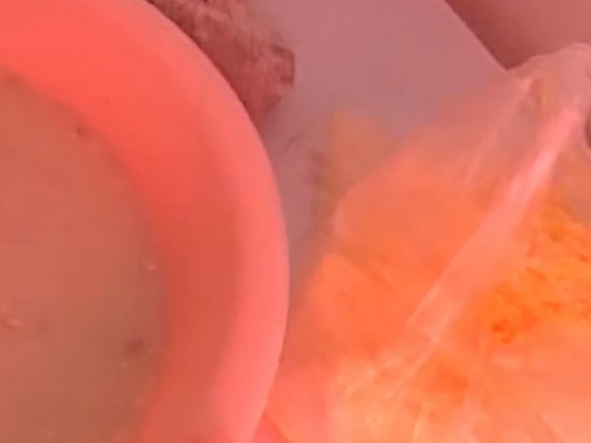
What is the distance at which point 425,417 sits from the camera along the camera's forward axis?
0.398 m

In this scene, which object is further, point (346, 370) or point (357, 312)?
point (357, 312)

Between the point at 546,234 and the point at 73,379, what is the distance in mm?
247

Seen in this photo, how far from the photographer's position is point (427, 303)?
1.241ft

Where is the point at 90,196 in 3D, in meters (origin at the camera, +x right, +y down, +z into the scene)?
(-0.107, -0.013, 0.455)

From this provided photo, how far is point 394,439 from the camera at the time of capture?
0.403 metres

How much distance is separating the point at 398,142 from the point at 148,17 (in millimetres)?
143

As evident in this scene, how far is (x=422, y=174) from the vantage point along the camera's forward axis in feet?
1.469

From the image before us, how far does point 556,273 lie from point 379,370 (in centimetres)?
11.9

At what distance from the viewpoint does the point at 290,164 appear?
1.978 ft

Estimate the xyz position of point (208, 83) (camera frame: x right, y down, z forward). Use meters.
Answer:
(-0.042, -0.067, 0.429)

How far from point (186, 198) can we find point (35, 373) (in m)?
0.115

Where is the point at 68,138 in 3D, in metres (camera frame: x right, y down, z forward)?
(-0.123, -0.045, 0.467)

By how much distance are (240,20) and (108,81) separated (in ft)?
0.614

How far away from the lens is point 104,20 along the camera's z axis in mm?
444

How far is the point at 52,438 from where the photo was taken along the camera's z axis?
37.1 centimetres

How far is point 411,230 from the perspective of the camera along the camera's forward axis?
0.445 meters

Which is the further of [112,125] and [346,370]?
[112,125]

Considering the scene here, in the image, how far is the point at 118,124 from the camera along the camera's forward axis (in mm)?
461

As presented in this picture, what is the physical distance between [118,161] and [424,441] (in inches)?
8.03
